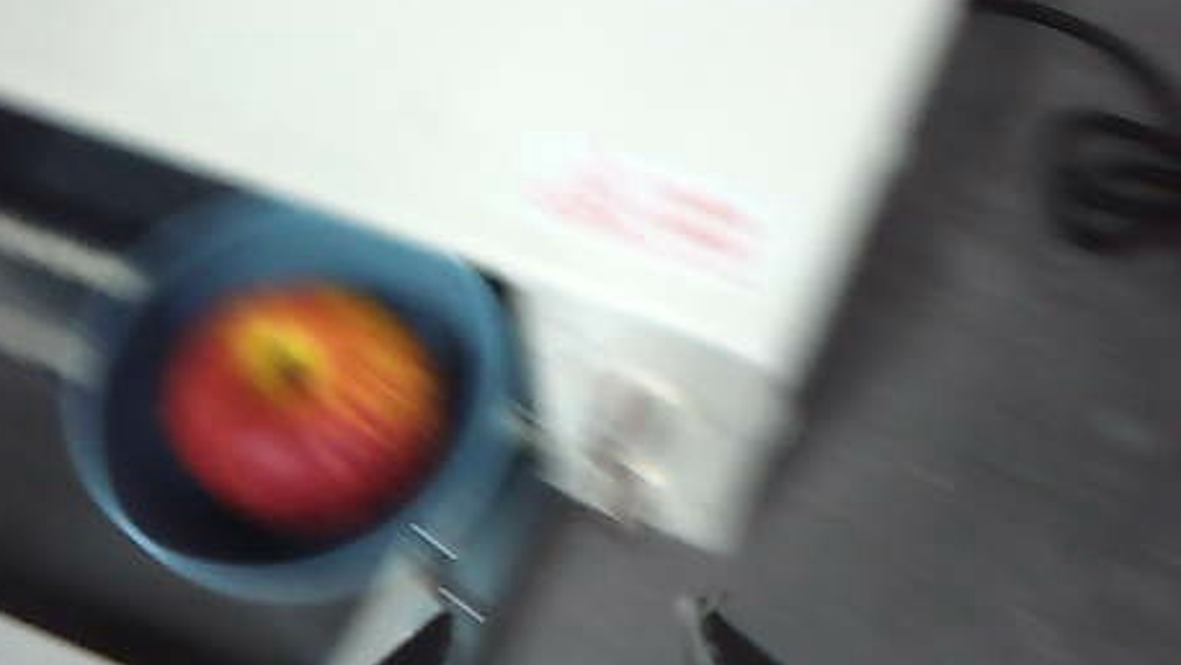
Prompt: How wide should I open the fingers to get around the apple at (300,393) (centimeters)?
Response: Approximately 7.0 cm.

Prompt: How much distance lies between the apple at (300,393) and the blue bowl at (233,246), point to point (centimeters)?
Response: Approximately 4.9 cm.

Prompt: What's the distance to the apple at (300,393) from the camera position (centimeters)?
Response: Approximately 30.3 cm.

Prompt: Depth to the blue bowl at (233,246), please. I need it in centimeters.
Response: Approximately 32.0 cm.

